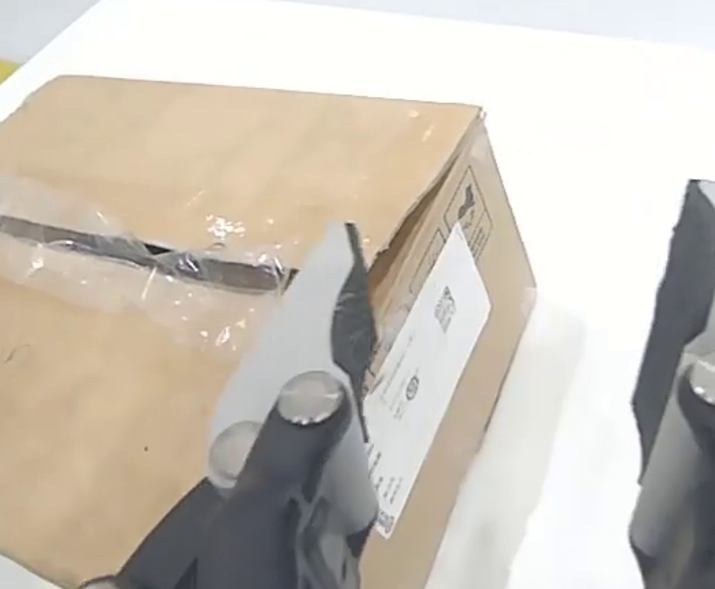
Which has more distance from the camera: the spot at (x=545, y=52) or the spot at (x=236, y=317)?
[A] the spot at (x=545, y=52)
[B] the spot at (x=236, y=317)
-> [A] the spot at (x=545, y=52)
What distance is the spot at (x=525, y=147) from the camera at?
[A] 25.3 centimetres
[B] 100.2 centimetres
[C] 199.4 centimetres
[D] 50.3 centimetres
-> [D] 50.3 centimetres
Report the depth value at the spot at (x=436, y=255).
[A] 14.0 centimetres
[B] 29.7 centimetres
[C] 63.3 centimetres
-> [B] 29.7 centimetres
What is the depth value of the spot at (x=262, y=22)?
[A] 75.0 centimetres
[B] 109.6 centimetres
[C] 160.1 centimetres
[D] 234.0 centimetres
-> [A] 75.0 centimetres
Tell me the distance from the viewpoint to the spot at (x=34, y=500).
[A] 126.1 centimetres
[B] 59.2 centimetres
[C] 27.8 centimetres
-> [C] 27.8 centimetres
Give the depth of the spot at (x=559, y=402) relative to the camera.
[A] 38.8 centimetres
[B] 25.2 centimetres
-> [A] 38.8 centimetres
